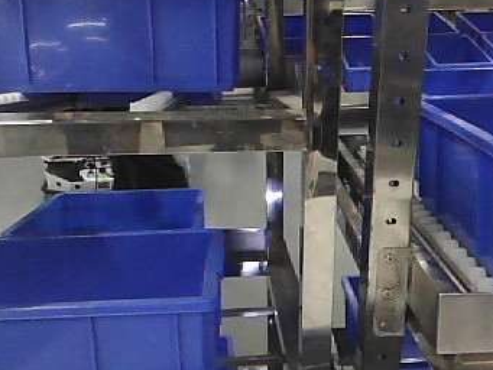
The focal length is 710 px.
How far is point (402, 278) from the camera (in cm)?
87.9
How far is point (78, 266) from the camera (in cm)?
116.1
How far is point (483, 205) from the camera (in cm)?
86.0
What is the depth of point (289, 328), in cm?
125.0
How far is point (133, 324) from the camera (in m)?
0.852
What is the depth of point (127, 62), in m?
1.122
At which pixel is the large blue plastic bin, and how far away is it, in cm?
(41, 333), 85.1 cm
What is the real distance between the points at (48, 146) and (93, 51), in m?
0.414
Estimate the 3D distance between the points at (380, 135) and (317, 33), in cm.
13.9
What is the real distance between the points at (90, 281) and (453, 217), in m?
0.589
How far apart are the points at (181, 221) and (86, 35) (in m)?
0.558
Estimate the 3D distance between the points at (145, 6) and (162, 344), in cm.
55.2
